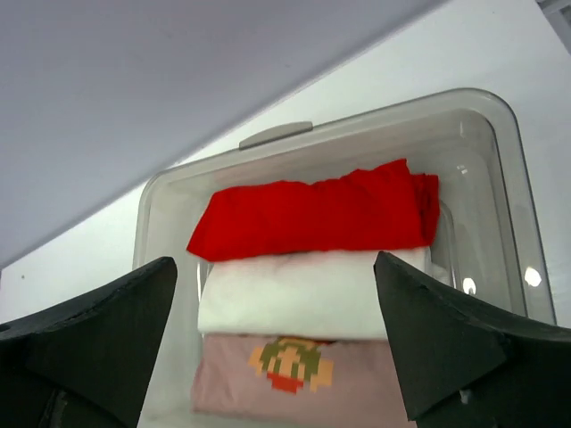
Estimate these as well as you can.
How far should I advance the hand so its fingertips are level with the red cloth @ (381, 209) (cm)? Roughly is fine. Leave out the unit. 12
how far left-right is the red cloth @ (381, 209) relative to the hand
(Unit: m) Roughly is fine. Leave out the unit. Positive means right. 0.09
